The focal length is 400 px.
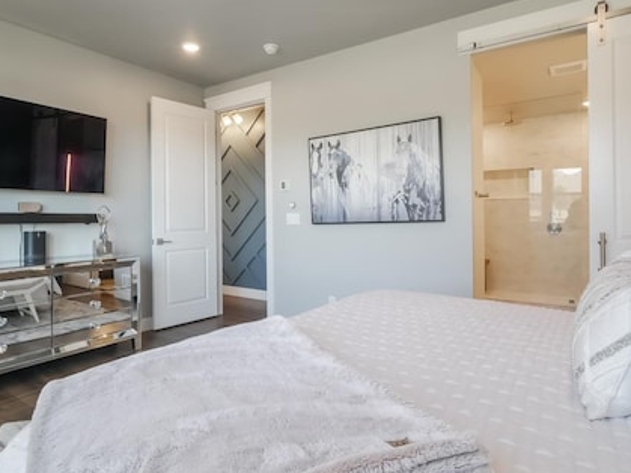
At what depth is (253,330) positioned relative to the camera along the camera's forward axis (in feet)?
4.79

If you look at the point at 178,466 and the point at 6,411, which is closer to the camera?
the point at 178,466

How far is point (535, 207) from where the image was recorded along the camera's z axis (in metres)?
5.21

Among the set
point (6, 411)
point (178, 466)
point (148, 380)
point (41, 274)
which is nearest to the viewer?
point (178, 466)

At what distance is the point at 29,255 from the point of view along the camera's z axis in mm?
2899

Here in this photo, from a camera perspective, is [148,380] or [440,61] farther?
[440,61]

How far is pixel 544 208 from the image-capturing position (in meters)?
5.15

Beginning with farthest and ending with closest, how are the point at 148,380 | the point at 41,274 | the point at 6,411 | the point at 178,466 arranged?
the point at 41,274, the point at 6,411, the point at 148,380, the point at 178,466

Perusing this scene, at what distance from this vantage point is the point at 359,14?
287 cm

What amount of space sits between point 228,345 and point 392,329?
655mm

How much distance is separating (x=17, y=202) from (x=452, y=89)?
135 inches

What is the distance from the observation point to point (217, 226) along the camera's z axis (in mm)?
4375

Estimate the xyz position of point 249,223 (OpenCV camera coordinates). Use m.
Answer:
(-0.98, -0.20, 5.73)

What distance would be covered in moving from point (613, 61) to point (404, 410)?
8.84ft

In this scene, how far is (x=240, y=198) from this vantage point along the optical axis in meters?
5.80

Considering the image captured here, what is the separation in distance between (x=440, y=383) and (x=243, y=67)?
3568 mm

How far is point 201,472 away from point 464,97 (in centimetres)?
301

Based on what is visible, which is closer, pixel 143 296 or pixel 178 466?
pixel 178 466

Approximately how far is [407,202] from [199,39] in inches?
85.8

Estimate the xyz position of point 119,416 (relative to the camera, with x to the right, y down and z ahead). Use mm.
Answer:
(-413, 375, 843)

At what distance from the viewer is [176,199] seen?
3.95 meters

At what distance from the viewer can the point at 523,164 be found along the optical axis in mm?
5279

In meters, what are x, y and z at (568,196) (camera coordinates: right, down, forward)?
(3.08, -0.51, 5.01)
